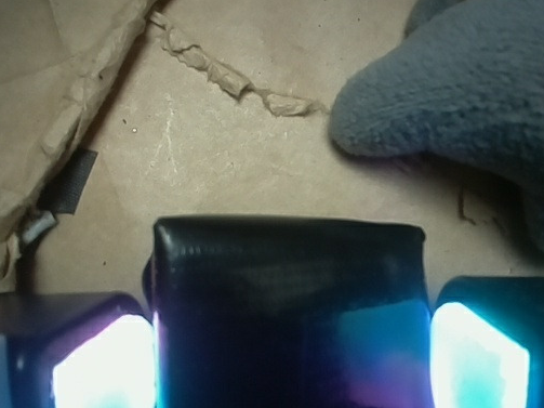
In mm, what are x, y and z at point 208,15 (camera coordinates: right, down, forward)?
(-14, -42, 77)

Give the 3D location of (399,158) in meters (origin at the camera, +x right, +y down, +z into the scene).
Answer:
(0.028, -0.010, 0.077)

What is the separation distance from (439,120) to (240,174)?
39 millimetres

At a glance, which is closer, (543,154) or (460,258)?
(543,154)

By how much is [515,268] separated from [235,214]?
0.062m

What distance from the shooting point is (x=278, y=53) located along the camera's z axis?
7.7 cm

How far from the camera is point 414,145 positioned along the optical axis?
0.062 meters

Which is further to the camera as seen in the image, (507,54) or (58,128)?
(58,128)

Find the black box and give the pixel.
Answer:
(289, 303)

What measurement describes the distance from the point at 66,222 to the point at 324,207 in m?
0.053

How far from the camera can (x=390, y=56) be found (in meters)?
0.061

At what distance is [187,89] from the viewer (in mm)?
75

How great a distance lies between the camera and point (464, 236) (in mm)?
76

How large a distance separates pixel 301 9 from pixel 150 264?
0.065 metres

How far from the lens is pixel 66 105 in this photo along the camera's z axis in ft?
0.229

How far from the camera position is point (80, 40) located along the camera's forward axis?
0.244ft

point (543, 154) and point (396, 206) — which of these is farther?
point (396, 206)

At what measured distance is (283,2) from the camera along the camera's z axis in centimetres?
7.9
